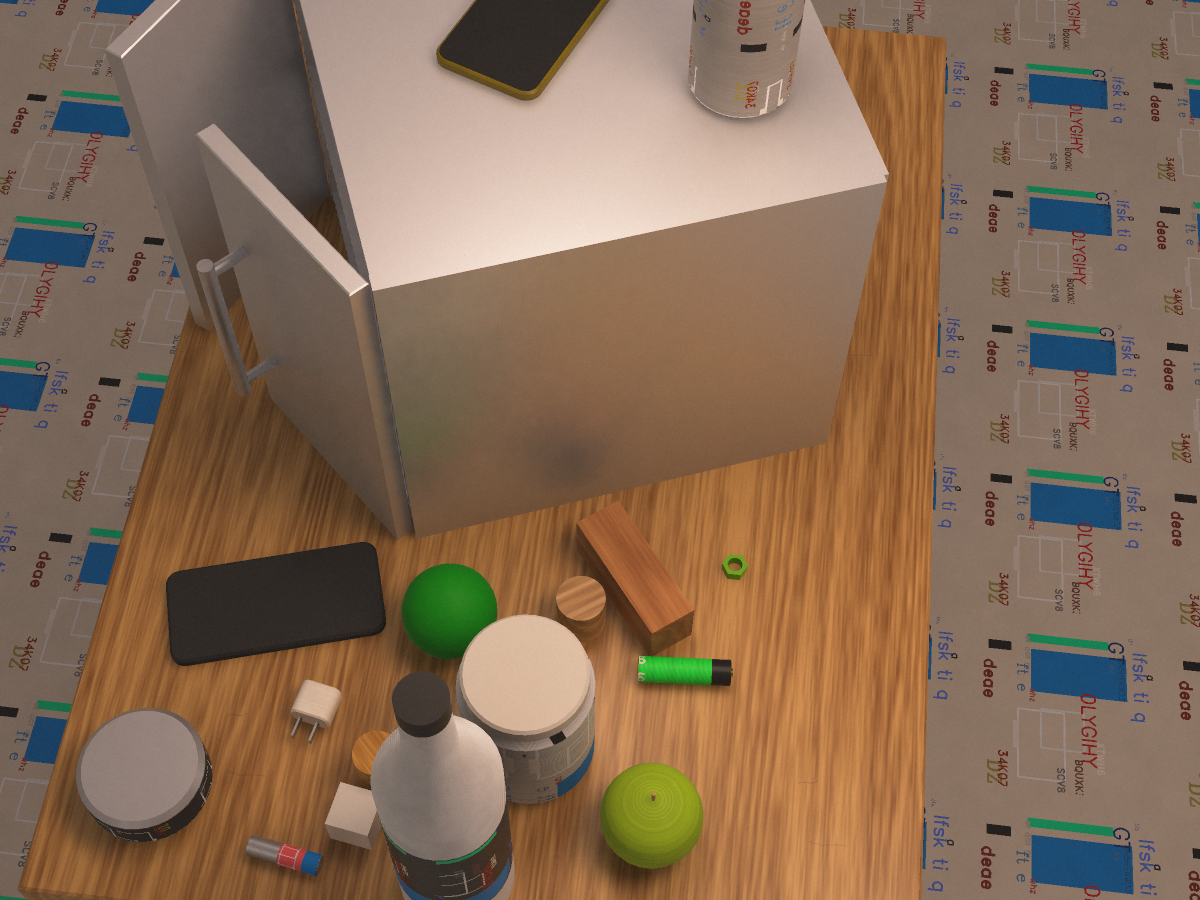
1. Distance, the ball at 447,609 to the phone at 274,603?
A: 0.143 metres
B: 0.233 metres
A
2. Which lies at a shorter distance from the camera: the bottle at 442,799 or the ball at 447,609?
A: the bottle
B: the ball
A
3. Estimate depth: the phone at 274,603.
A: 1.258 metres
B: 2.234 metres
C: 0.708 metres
A
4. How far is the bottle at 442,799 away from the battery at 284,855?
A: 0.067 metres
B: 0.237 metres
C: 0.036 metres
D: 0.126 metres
B
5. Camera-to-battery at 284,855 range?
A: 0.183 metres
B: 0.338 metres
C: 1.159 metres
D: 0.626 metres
C
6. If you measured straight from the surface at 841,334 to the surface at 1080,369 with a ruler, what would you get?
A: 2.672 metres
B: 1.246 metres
B
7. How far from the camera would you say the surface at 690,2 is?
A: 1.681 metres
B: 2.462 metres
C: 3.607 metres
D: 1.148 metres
D
